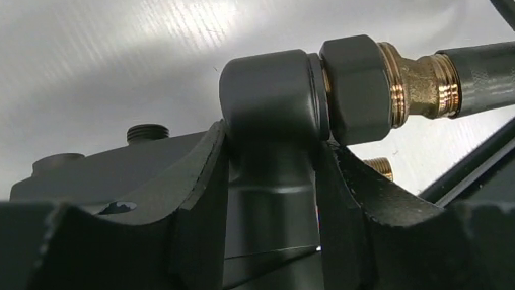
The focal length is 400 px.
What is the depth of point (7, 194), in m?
0.227
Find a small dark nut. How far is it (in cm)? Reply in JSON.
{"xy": [353, 60], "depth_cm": 12.1}
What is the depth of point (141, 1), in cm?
24.5
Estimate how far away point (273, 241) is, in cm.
12.7
